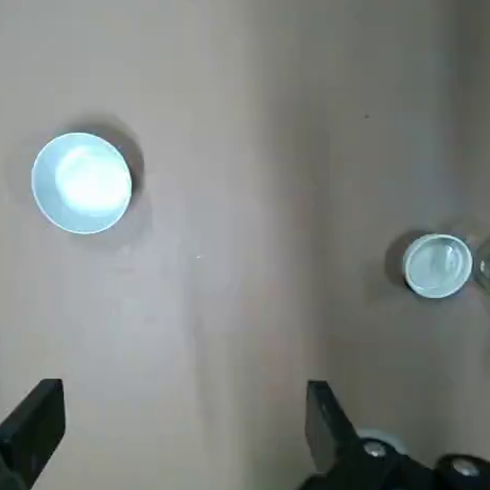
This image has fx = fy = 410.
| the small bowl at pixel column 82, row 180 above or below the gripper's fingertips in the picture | Above. |
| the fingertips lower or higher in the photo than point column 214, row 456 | Higher. |
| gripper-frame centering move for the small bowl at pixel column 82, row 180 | 16.2 cm to the left, 9.5 cm up. |
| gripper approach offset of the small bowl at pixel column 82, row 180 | 38.3 cm. |
